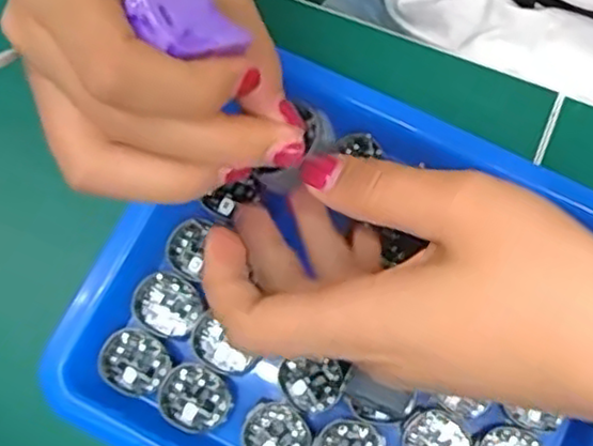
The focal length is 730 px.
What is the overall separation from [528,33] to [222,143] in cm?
20.4

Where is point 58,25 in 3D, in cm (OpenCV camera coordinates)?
(-5.9, -5.0, 19.0)

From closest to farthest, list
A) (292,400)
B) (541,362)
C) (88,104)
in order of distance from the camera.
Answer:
(541,362) → (88,104) → (292,400)

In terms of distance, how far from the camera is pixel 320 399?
29.5 cm

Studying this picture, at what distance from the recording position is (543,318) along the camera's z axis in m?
0.175

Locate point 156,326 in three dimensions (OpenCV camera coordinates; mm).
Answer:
(-58, 43, 311)

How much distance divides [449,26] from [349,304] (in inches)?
8.80

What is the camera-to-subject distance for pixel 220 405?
299mm

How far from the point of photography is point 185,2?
187 mm

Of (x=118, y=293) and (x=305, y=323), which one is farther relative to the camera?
(x=118, y=293)

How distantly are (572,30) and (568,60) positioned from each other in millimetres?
14

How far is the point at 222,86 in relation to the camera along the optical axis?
0.190m

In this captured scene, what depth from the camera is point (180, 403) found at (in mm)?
301

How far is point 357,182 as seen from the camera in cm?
20.9

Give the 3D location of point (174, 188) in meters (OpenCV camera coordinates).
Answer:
(-0.034, -0.010, 0.211)

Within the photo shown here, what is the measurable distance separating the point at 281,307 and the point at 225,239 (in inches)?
1.38

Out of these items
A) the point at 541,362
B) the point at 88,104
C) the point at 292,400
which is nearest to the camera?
the point at 541,362

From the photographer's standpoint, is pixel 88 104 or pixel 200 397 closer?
pixel 88 104

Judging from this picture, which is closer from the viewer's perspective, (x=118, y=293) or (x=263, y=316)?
(x=263, y=316)

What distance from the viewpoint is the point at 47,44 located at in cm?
19.4

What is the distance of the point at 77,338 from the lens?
30.0cm
